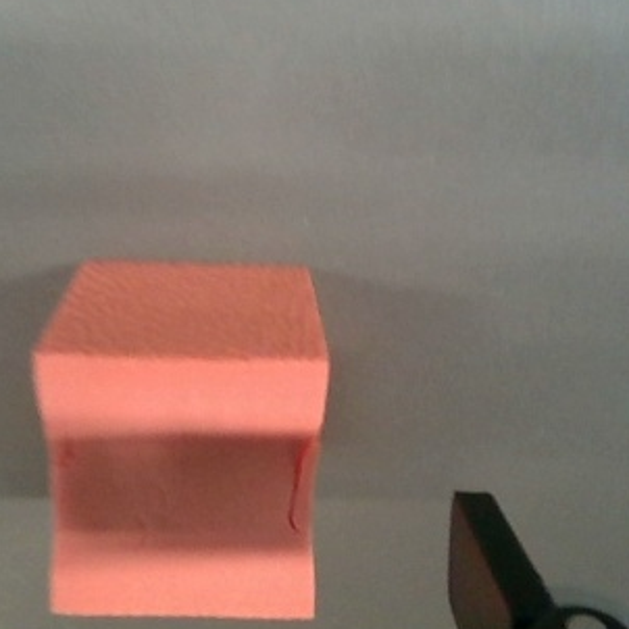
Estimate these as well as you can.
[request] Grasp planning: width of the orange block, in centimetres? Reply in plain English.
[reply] About 5.4cm across.
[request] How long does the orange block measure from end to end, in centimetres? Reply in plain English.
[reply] 8.0cm.
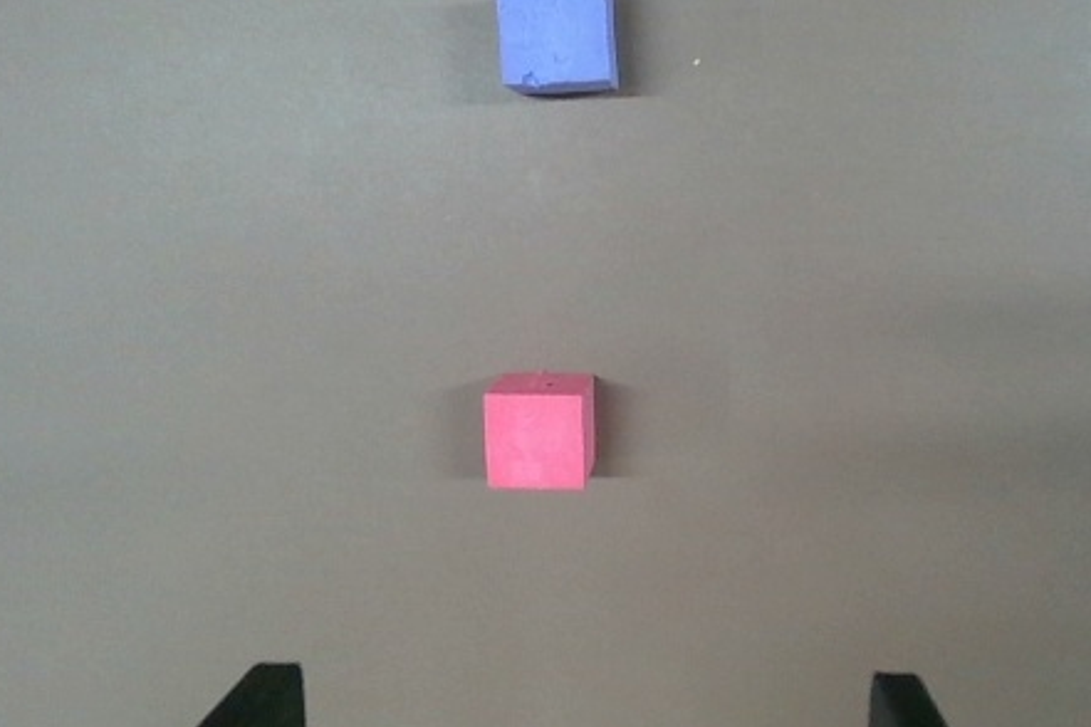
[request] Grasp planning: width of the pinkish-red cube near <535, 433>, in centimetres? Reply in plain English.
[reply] About 6.7cm across.
